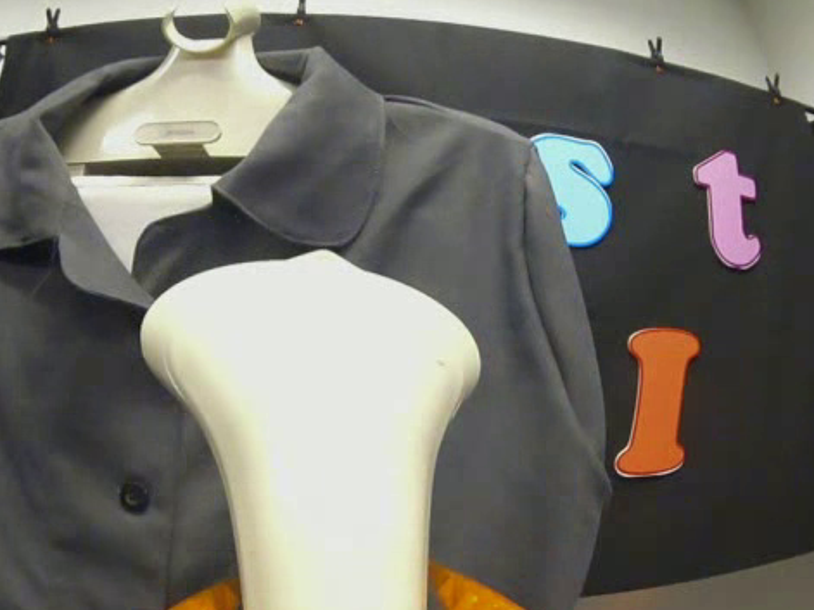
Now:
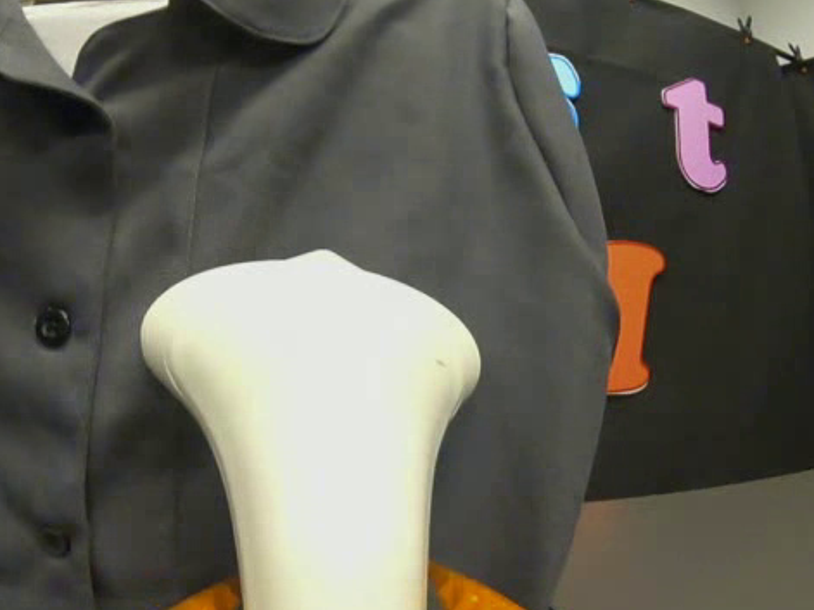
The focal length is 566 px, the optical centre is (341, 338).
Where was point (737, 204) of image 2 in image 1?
[770, 278]
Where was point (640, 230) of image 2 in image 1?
[674, 316]
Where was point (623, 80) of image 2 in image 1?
[654, 160]
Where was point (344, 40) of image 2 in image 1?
[374, 235]
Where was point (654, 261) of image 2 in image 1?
[688, 345]
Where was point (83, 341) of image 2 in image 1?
[161, 509]
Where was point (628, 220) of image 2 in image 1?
[661, 306]
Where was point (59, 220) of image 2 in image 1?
[134, 408]
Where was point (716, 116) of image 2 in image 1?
[747, 188]
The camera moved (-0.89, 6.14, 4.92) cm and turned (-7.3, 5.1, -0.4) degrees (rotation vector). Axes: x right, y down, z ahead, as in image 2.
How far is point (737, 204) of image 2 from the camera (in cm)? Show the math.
Match in image 1: (770, 278)
Lens distortion: too large to triangulate
Depth ≈ 102.2 cm
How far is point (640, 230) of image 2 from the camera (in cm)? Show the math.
Match in image 1: (674, 316)
Lens distortion: too large to triangulate
Depth ≈ 100.3 cm
